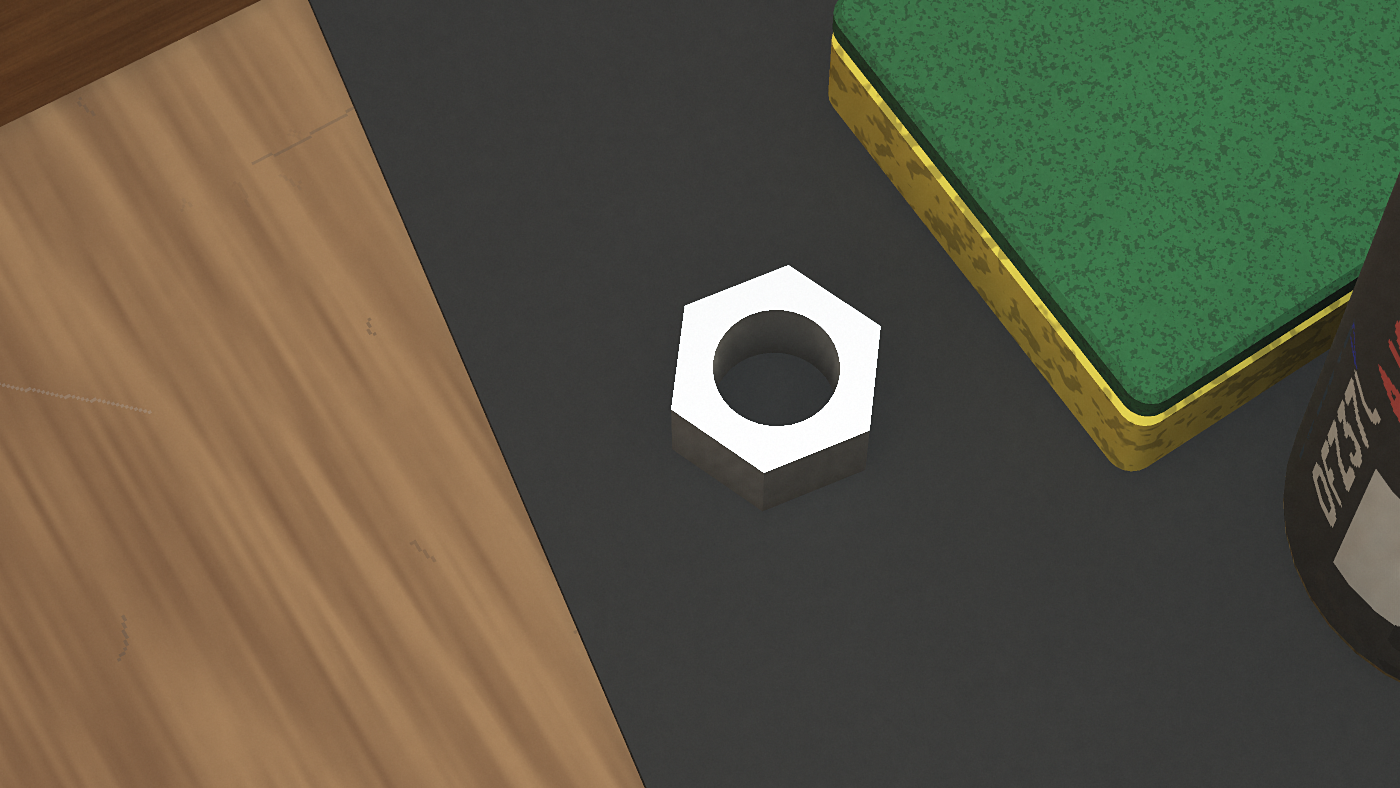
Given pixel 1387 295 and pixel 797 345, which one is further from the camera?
pixel 797 345

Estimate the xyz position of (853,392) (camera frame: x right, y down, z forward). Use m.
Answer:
(0.020, 0.000, 0.454)

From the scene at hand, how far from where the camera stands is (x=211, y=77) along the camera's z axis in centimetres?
49.1

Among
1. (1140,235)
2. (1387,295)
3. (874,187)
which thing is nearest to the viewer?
(1387,295)

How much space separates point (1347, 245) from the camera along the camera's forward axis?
1.475ft

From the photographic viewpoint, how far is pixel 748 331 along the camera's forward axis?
463mm

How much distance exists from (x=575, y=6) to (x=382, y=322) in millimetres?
54

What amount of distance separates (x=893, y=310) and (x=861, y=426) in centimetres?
2.7

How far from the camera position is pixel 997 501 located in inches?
18.22

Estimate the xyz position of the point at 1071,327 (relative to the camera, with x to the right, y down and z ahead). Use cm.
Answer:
(4.7, -0.8, 44.8)

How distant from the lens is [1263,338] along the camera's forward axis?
1.463ft

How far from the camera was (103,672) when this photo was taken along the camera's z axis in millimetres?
456

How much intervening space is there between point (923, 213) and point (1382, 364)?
0.094 metres

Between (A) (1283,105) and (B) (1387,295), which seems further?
(A) (1283,105)

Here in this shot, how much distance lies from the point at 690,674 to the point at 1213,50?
4.18 inches

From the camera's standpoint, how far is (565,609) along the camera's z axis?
459mm

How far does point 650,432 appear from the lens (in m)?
0.467

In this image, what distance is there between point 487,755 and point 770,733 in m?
0.036

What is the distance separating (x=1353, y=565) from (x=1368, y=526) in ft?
0.040

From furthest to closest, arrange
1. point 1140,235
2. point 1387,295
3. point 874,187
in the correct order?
point 874,187 > point 1140,235 > point 1387,295

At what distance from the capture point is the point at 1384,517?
1.364ft

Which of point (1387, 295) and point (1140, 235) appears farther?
point (1140, 235)

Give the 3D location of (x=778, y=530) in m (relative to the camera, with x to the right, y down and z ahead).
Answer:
(0.010, 0.018, 0.461)
